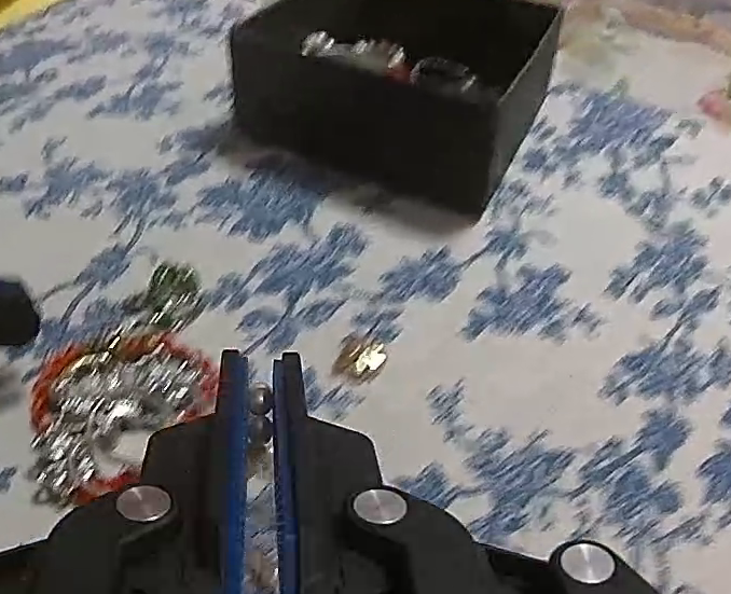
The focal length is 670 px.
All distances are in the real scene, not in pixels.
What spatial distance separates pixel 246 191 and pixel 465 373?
128 millimetres

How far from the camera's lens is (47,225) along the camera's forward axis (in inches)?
10.34

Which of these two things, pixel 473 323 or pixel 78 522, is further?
pixel 473 323

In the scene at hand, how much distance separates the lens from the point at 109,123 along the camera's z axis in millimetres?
321

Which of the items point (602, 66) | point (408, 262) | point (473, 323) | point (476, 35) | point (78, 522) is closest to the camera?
point (78, 522)

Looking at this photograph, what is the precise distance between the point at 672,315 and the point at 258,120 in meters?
0.205

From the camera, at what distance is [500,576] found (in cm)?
7.9

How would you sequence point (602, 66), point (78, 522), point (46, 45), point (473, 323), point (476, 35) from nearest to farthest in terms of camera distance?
point (78, 522), point (473, 323), point (476, 35), point (46, 45), point (602, 66)

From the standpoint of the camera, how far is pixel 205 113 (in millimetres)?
331

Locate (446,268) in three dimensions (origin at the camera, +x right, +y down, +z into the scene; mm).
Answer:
(32, -11, 260)

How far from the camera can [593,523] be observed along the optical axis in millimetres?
188

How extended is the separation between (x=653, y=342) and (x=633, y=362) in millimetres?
16

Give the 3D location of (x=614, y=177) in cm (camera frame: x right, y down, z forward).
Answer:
(12.5, -5.5, 31.1)

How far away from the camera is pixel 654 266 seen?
26.9 centimetres

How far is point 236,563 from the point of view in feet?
0.256

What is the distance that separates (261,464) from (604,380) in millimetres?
121

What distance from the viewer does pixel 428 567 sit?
0.074 m

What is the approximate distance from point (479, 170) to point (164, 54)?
0.227 metres

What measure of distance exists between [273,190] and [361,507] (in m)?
0.223

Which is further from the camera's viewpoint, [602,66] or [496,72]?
[602,66]

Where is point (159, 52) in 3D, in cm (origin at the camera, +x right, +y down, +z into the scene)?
(-12.7, -15.2, 38.1)

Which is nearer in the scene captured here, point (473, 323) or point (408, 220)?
point (473, 323)

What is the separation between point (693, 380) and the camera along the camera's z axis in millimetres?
226
